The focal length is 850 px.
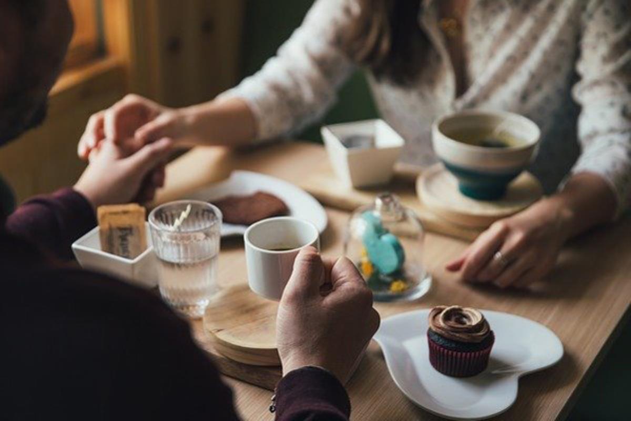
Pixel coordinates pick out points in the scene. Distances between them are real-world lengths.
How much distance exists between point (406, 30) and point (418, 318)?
2.61 ft

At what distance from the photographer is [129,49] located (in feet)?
7.43

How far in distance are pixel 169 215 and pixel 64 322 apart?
1.81ft

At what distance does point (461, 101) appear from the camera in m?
1.77

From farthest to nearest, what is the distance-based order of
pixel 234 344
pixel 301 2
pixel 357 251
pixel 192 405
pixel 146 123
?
pixel 301 2 → pixel 146 123 → pixel 357 251 → pixel 234 344 → pixel 192 405

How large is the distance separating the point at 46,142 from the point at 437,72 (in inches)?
39.3

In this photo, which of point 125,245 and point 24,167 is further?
point 24,167

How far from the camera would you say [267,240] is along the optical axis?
1.13m

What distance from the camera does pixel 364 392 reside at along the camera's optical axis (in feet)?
3.39

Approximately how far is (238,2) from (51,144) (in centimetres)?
80

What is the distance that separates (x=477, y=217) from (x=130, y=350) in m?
0.80

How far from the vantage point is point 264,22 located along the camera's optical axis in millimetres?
2639

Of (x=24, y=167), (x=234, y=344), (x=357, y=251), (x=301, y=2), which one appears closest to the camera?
(x=234, y=344)

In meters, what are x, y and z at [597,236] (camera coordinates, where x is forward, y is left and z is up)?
(1.40, -0.46, -0.04)

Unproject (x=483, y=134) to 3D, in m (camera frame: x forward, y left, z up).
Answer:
(1.48, -0.29, 0.13)

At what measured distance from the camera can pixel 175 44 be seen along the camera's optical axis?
7.95 feet

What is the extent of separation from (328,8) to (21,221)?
77 cm

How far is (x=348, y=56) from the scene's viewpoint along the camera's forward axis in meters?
1.75

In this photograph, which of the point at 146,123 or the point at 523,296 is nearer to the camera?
the point at 523,296

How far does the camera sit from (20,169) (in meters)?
2.07

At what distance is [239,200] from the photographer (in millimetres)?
1401

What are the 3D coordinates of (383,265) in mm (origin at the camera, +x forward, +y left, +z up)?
(1256, -101, -81)

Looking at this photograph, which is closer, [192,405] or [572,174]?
[192,405]
